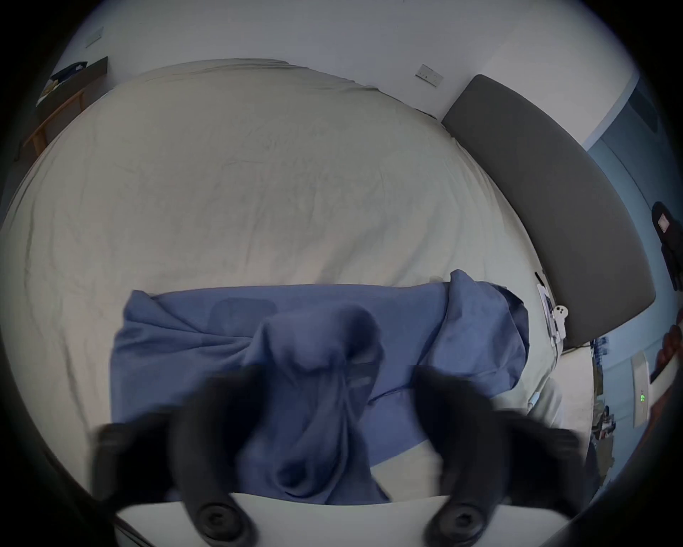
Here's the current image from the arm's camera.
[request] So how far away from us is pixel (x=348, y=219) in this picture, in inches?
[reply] 9in.
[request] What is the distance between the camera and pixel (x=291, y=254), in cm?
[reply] 19cm.
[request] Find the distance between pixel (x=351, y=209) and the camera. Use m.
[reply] 0.25m.
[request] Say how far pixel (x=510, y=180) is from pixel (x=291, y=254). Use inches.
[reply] 42in.
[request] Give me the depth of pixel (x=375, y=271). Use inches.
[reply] 9in.
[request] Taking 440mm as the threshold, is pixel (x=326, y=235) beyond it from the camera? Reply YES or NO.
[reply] NO.
